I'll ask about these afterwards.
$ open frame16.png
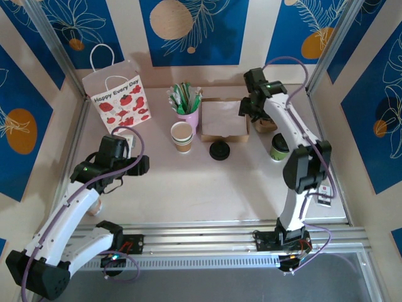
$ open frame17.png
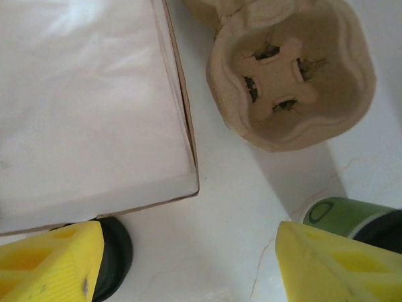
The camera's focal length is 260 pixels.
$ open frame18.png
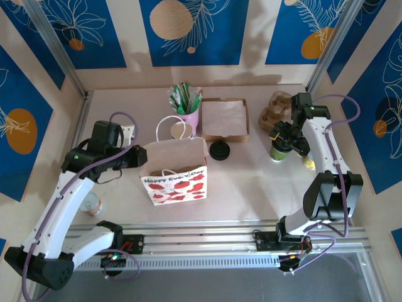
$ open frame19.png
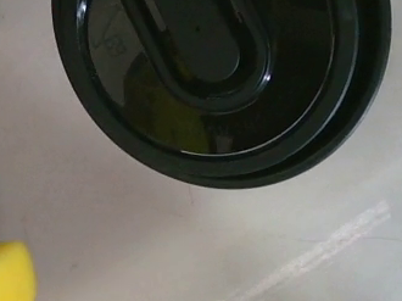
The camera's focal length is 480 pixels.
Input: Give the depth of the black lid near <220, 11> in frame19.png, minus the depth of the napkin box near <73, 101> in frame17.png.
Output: -5.4 inches
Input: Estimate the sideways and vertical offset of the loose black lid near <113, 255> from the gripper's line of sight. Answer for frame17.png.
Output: Left: 2.8 inches; down: 5.3 inches
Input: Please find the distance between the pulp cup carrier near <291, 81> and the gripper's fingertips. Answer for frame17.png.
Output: 7.0 inches
